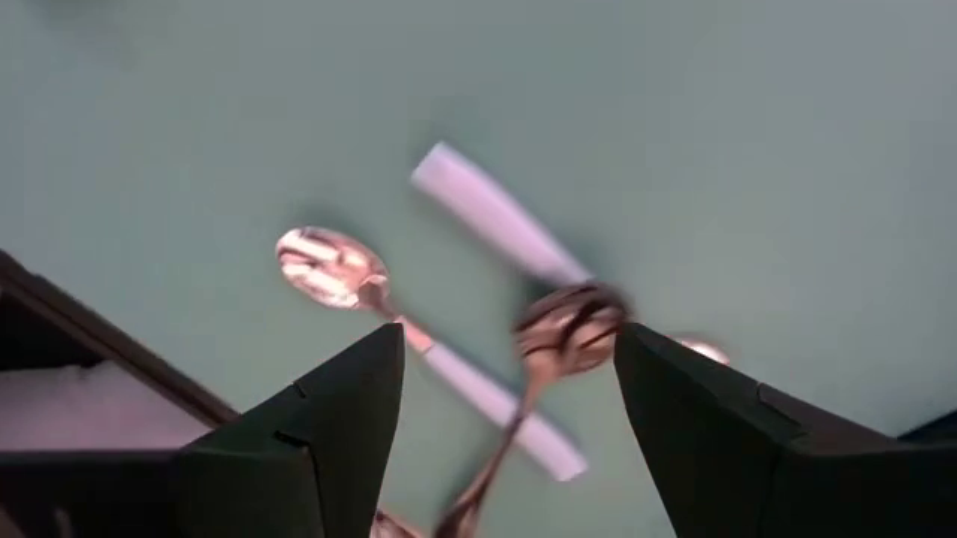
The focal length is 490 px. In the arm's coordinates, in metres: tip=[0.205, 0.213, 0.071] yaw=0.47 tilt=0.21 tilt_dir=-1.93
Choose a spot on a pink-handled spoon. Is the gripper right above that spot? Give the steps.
Pink-handled spoon: at (494, 232)
Going straight down, the gripper lands at: (539, 228)
Gap right in the picture ≈ -0.016 m
Gap up in the picture ≈ -0.002 m
Picture right, in the arm's axes = (cos(yaw), sin(yaw)) = (cos(0.47), sin(0.47)) = (0.892, 0.453)
Picture up, in the arm's axes = (-sin(yaw), cos(yaw)) = (-0.453, 0.892)
Move = gap right × picture right + gap up × picture up = -0.016 × (0.892, 0.453) + (-0.002) × (-0.453, 0.892) = (-0.013, -0.009) m
New position = tip + move = (0.205, 0.213) + (-0.013, -0.009) = (0.192, 0.204) m
Length of the move = √((-0.013)² + (-0.009)²) = 0.016 m
Lined up (within 0.02 m)? 0.016 < 0.02, so yes
